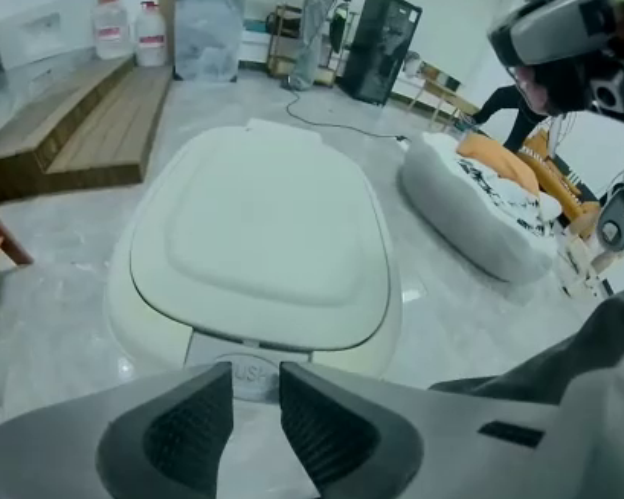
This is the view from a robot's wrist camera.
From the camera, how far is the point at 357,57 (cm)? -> It's about 201.1 centimeters away.
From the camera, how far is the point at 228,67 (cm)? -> It's about 150.0 centimeters away.
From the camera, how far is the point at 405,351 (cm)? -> It's about 59.6 centimeters away.
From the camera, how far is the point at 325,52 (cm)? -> It's about 210.9 centimeters away.
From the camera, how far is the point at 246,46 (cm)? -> It's about 180.0 centimeters away.
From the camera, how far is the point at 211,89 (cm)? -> It's about 140.6 centimeters away.
